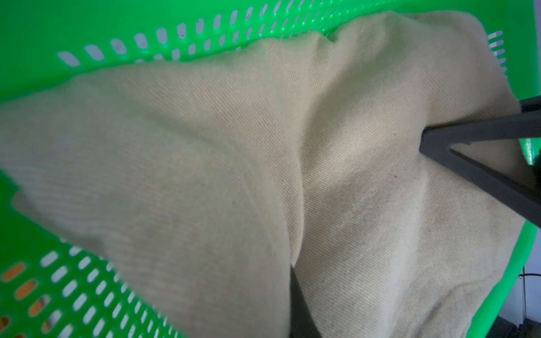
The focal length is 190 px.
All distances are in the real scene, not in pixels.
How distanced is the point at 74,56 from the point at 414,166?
182 millimetres

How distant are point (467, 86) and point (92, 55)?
8.28 inches

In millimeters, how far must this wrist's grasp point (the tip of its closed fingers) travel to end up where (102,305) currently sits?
90

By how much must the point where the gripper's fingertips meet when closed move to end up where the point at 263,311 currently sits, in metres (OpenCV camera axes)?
(-0.002, -0.008, -0.037)

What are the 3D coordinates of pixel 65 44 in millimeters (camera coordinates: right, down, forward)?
(-75, -42, 69)

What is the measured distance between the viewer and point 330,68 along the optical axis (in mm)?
125

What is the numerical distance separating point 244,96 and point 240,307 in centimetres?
8.8

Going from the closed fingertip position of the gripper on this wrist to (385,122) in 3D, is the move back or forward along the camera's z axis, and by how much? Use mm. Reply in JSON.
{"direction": "forward", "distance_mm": 22}

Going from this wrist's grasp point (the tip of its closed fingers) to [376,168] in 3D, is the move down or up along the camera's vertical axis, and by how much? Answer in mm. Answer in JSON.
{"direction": "up", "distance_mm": 49}

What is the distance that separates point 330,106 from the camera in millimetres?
122

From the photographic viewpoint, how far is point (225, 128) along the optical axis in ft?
0.320

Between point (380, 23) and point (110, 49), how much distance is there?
0.166 m

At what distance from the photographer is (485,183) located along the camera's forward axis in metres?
0.107

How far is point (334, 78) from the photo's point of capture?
12.6cm

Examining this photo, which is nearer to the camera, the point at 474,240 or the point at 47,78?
the point at 47,78

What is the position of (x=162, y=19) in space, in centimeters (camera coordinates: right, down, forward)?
(-4.5, -5.8, 7.9)

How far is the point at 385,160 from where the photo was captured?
0.117m

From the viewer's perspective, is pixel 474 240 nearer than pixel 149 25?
No

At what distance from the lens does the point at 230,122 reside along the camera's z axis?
3.89 inches

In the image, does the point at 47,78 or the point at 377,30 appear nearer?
the point at 47,78

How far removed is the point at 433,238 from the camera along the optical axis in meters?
0.119

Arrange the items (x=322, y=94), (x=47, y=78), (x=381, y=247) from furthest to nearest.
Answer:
(x=322, y=94) → (x=381, y=247) → (x=47, y=78)

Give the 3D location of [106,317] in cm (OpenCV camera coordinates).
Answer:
(-8.7, 7.6, 10.2)

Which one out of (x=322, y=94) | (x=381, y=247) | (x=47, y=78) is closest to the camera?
(x=47, y=78)

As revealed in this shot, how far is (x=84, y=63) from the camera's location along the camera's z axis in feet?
0.255

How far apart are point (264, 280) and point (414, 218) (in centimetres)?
10.2

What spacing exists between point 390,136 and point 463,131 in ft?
0.126
